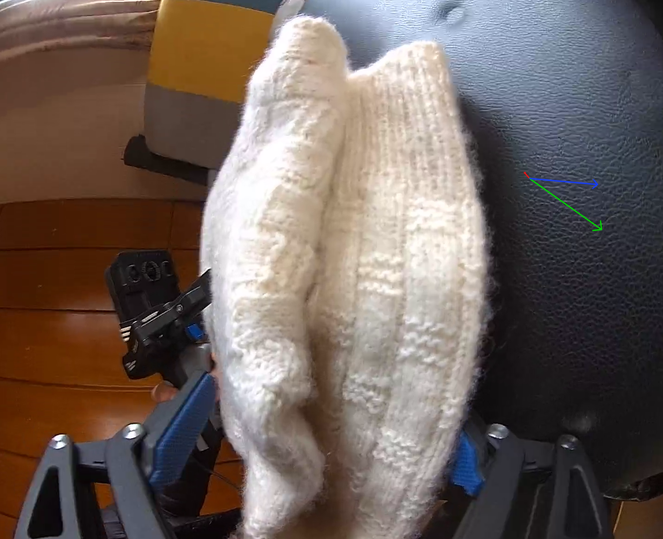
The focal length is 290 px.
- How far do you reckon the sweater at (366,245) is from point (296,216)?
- 0.022 m
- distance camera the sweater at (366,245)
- 0.083 m
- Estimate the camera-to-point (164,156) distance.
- 0.993 m
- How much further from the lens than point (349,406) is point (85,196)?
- 1.078 m
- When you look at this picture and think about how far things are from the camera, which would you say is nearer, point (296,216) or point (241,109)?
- point (296,216)
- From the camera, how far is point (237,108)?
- 0.836 m
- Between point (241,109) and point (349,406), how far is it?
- 1.016 m
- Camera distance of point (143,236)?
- 1.344 m
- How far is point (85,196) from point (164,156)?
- 0.737 m
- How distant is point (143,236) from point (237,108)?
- 0.957 m
